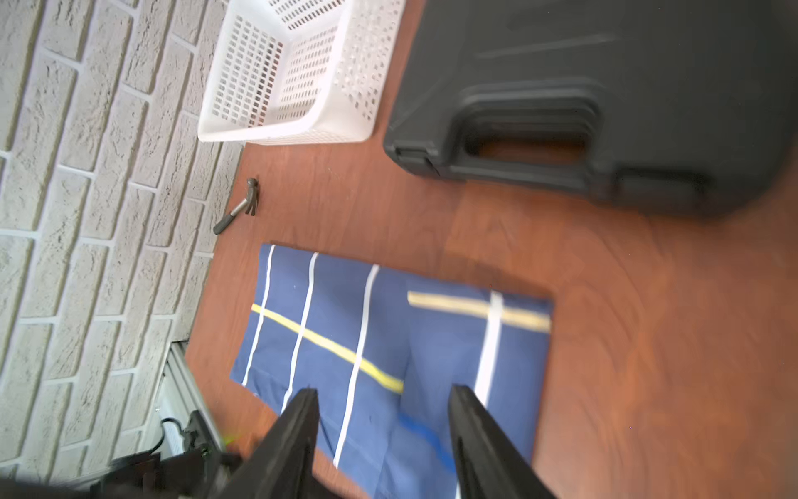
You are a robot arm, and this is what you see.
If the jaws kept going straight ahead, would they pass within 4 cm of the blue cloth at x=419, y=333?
No.
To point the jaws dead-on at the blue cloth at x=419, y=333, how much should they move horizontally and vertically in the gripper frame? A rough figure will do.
Right by 2 cm and down by 8 cm.
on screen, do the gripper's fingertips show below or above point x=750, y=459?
Above.
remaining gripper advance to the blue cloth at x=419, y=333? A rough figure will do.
Roughly 12 cm.
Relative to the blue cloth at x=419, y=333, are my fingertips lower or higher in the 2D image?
Lower.
